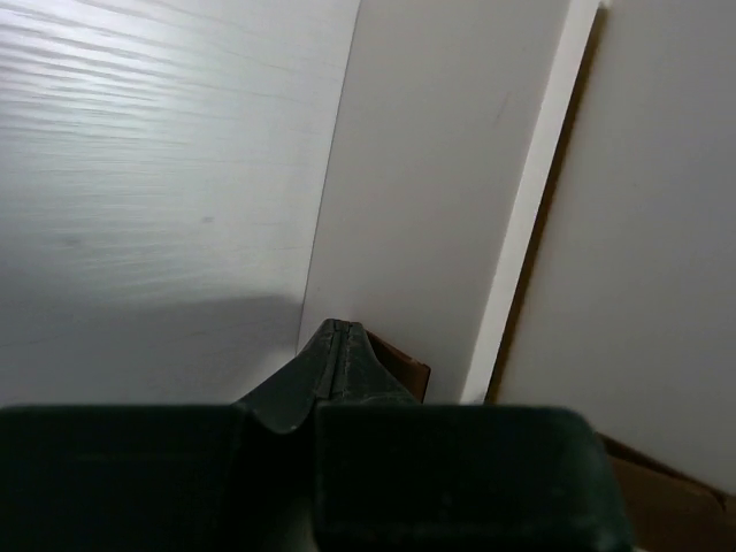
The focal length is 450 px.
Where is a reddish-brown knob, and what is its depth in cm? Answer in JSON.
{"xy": [406, 368], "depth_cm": 13.6}
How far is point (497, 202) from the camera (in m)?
0.12
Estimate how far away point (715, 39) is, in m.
0.10
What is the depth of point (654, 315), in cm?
11.2
